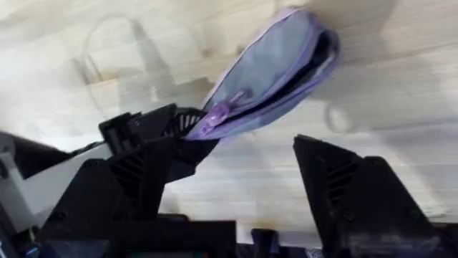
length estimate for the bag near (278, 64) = 16.6 centimetres
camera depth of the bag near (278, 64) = 24.9 centimetres
